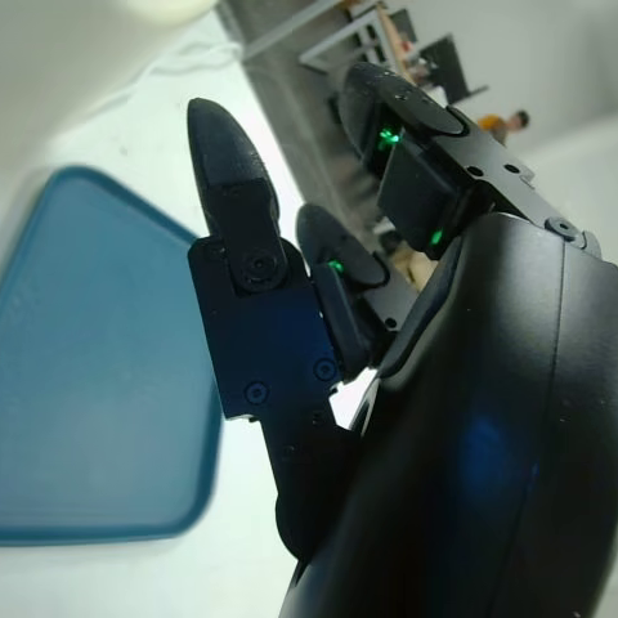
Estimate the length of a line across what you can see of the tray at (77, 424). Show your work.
True span ≈ 24.0 cm
Opposite edges: (92, 169), (92, 542)
Span in the image = 542 - 169 = 373 px
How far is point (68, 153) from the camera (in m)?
0.26
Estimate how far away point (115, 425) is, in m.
0.24
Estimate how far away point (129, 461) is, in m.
0.25
